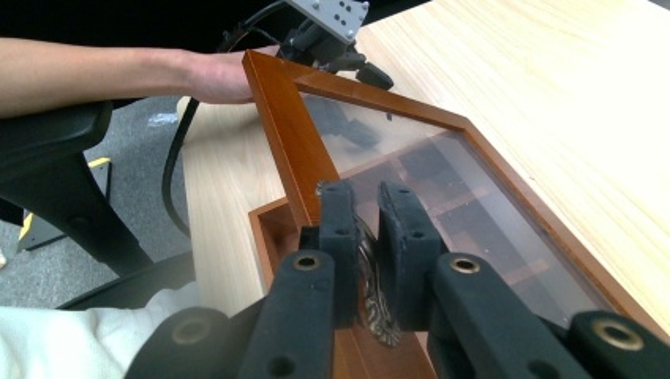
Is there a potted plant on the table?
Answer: No, there isn't.
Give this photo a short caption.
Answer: Gripper at a wooden display box
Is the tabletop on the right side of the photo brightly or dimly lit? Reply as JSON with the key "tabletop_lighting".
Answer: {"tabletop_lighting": "bright"}
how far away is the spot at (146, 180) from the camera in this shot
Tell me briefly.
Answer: It's roughly 133.7 centimetres from the lens.
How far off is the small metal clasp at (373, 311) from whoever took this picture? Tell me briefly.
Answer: It's about 9.5 centimetres away.
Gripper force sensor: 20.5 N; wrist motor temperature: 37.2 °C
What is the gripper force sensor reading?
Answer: The gripper force sensor reads 20.5 N.
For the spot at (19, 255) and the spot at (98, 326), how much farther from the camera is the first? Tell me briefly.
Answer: 84.6 centimetres behind.
